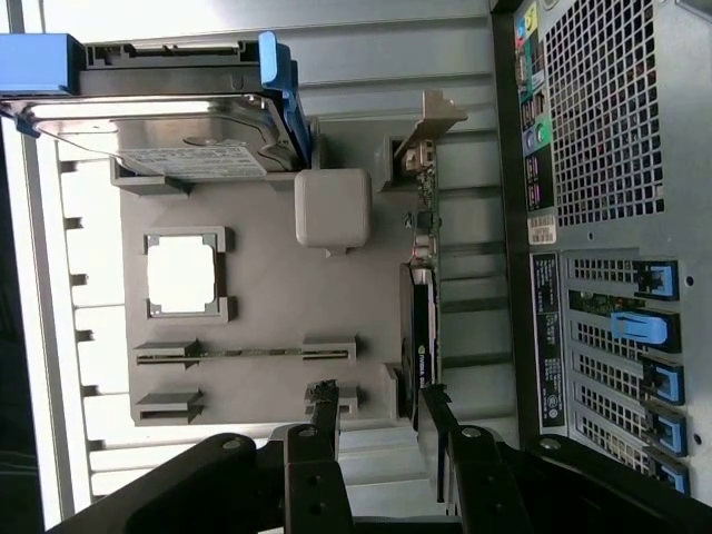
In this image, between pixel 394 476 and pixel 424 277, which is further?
pixel 394 476

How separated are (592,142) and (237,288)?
23.1 cm

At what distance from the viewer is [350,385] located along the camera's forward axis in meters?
0.307

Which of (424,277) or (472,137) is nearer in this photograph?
(424,277)

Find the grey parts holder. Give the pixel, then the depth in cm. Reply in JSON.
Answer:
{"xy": [268, 289], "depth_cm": 30.5}

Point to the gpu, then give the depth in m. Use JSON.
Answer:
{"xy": [423, 306], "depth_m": 0.231}

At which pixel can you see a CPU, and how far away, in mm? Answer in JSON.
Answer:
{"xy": [184, 273], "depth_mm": 288}

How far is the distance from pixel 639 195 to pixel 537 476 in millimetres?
143

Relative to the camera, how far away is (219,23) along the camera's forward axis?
304 millimetres

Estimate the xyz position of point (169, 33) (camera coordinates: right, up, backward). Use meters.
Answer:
(-0.130, 0.167, -0.304)

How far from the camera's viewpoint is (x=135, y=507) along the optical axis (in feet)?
0.252

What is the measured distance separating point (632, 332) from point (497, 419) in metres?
0.156

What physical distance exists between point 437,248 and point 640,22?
12.5cm

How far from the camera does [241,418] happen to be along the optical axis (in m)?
0.307

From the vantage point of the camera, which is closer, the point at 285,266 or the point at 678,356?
the point at 678,356

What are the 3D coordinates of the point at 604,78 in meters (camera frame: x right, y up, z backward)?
(0.116, 0.090, -0.201)

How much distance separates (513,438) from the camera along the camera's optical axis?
12.40 inches

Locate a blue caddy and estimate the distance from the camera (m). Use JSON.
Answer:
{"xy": [168, 134], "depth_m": 0.183}

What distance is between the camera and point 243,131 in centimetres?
18.3

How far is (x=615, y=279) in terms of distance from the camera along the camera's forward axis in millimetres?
235

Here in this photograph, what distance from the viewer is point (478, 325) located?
313 millimetres
